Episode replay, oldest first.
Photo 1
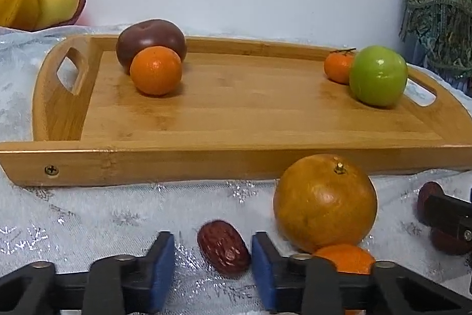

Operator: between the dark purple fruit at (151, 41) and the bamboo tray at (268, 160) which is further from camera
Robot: The dark purple fruit
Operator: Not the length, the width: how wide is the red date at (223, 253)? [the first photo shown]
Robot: Around 0.8 inches
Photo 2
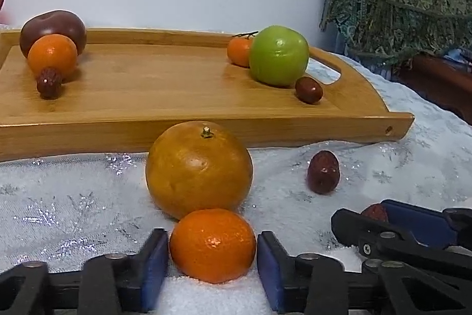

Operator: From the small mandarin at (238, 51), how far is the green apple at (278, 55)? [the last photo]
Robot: Around 2.7 inches
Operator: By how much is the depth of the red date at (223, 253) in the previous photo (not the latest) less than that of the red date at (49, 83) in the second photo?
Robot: 3.7 inches
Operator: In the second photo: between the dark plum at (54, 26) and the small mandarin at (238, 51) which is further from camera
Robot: The small mandarin
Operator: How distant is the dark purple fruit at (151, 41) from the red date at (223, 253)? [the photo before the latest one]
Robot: Around 8.8 inches
